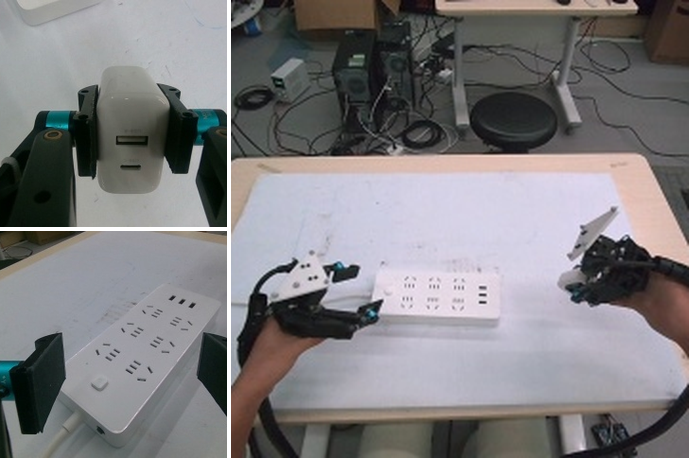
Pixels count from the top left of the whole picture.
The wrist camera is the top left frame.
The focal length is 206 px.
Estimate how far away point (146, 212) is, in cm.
21.1
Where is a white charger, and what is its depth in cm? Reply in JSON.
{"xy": [128, 130], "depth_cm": 9.1}
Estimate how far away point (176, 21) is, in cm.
23.3
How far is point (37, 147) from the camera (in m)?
0.069
